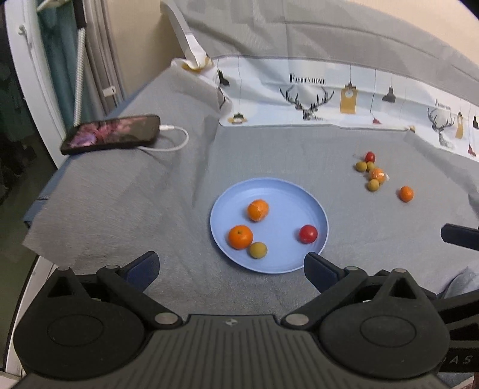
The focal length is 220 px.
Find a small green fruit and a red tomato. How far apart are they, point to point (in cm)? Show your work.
Small green fruit: at (258, 250), depth ~ 32.7 cm
Red tomato: at (308, 234), depth ~ 34.2 cm
Gap across the image ~ 8.6 cm
Depth gap = 34.2 - 32.7 = 1.5 cm
Distance = sqrt(gap across the image**2 + depth gap**2) = sqrt(8.6**2 + 1.5**2) = 8.7 cm
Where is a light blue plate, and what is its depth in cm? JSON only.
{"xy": [281, 248], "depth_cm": 34.8}
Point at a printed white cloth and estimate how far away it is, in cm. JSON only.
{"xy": [329, 99], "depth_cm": 65.3}
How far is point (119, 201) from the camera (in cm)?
23.5
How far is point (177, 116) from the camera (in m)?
0.391
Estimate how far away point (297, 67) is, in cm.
59.7
